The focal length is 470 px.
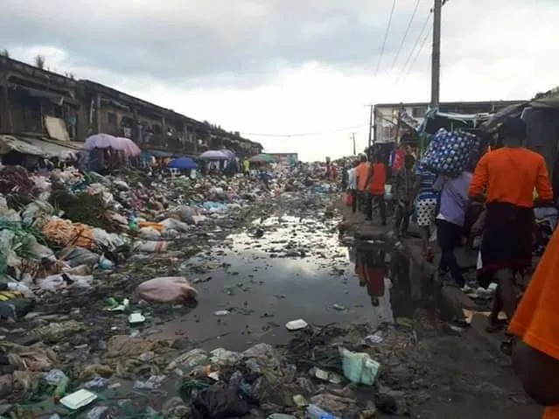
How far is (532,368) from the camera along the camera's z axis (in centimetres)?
95

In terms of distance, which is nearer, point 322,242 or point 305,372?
point 305,372

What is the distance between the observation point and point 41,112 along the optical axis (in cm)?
1802

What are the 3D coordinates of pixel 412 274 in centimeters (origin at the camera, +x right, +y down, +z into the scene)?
(205, 100, 718)

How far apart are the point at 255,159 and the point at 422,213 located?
27.8m

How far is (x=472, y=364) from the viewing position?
12.2ft

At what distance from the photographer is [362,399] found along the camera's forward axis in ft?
10.9

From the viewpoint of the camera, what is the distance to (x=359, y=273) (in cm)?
741

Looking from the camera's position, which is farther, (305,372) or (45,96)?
(45,96)

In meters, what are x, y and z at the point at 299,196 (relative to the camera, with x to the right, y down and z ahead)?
(1.06, -0.69, 24.50)

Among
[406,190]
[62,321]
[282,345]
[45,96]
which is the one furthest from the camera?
[45,96]

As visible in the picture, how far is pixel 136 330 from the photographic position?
486 cm

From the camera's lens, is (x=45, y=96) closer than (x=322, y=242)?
No

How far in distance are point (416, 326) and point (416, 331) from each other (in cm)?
15

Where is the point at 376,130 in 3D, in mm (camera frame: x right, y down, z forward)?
(5646, -4577, 27135)

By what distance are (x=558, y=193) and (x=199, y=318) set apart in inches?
177

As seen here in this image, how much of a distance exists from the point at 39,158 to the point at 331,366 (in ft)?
46.7

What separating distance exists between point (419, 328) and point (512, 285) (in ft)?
3.86

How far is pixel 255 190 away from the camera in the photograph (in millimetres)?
25095

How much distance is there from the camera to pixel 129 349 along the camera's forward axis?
13.8 ft

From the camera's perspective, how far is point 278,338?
15.1 feet

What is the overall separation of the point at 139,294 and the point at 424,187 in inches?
167

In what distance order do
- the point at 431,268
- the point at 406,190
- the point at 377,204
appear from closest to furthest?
the point at 431,268
the point at 406,190
the point at 377,204
